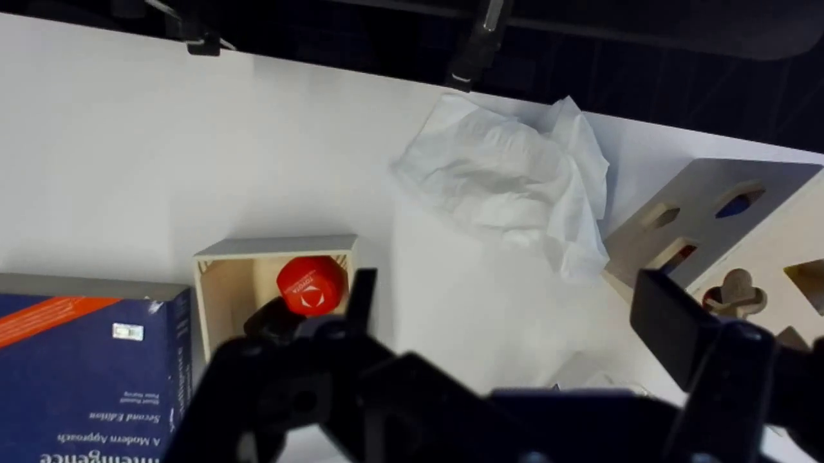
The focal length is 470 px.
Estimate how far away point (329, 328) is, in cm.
11.5
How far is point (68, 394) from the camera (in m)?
0.423
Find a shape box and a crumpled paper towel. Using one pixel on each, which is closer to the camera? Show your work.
Shape box: at (727, 234), depth ≈ 33.3 cm
Crumpled paper towel: at (508, 170), depth ≈ 42.6 cm
Compare the depths: 33.3 < 42.6
Closer to the camera: shape box
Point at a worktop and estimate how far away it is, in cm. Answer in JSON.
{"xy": [290, 141], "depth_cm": 43.3}
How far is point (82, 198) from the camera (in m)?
0.440
